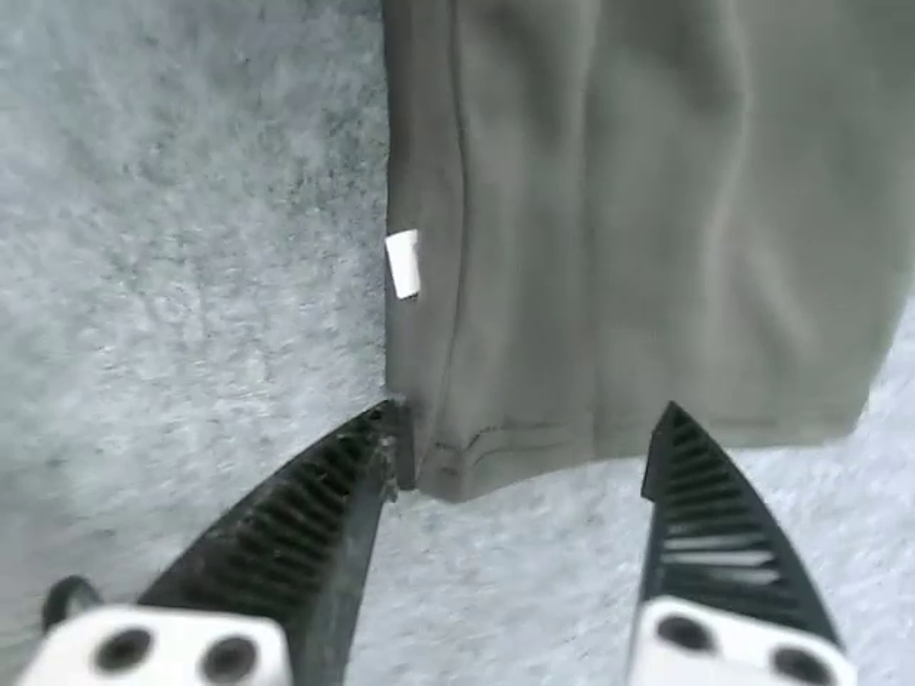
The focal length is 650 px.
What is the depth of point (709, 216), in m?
0.17
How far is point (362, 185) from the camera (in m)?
0.15
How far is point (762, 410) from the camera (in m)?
0.21
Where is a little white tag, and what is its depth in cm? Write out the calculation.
Position in the image: (403, 263)
Opposite edges: (401, 232), (403, 299)
Size in pixels = √((403 - 401)² + (299 - 232)²) = 67 px
Actual size ≈ 1.8 cm
Distance = focal length · actual size / size in pixels = 650 · 1.8 / 67 = 17.5 cm
